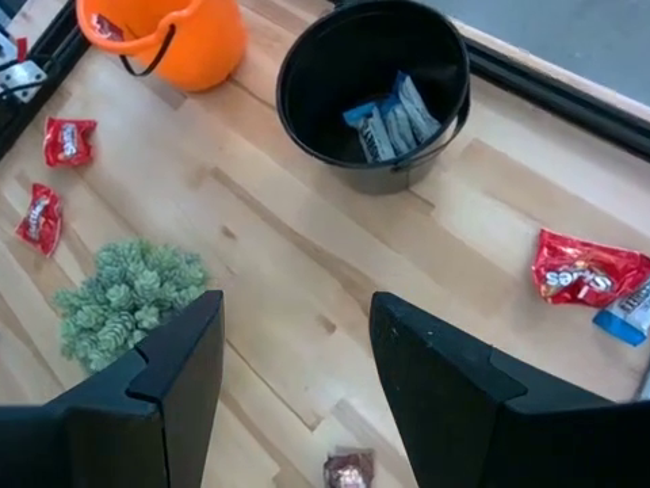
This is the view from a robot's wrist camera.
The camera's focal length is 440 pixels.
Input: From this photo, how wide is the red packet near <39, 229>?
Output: around 0.045 metres
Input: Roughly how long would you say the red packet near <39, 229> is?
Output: around 0.073 metres
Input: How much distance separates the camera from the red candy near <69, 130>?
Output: around 0.571 metres
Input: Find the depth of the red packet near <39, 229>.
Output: around 0.554 metres
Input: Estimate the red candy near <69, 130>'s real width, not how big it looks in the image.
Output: around 0.061 metres
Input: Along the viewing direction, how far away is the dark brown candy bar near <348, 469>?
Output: around 0.363 metres
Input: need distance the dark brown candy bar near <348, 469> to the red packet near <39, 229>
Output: around 0.451 metres
